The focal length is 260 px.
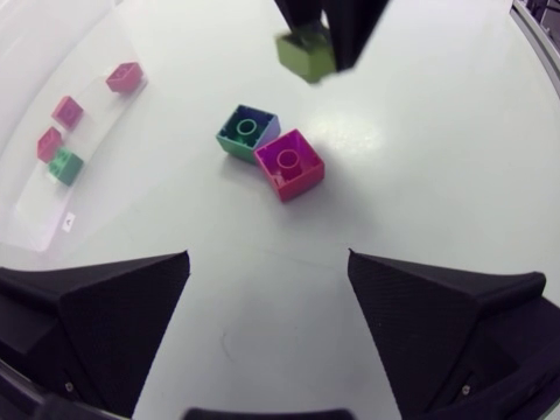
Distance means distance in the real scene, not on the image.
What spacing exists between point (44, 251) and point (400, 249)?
31.5 cm

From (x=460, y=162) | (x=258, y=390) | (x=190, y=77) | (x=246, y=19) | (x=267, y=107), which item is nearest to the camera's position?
(x=258, y=390)

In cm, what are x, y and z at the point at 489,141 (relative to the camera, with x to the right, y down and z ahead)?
(17.2, -5.1, 16.1)

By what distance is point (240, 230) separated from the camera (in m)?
0.17

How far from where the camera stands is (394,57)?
204 millimetres

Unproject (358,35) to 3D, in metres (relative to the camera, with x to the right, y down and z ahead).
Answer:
(0.036, -0.076, 0.095)

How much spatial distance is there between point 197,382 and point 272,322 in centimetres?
6.5

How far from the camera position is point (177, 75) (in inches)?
9.37

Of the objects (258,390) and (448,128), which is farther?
(448,128)

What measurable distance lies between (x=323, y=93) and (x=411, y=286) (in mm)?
175

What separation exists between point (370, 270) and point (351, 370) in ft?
0.27

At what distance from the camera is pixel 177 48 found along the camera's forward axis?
26.0cm

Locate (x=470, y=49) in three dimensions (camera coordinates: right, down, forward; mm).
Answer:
(220, -174, 199)

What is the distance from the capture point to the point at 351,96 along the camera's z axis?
19.3 cm

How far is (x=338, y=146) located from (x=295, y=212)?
57 mm

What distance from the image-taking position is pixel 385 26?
0.735 feet

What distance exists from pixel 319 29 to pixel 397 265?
134mm

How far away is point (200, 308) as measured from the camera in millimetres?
154

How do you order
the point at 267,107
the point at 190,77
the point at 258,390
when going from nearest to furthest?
the point at 258,390 → the point at 267,107 → the point at 190,77

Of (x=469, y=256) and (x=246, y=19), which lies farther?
(x=246, y=19)

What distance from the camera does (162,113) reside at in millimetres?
219

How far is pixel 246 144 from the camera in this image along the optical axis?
17.5cm
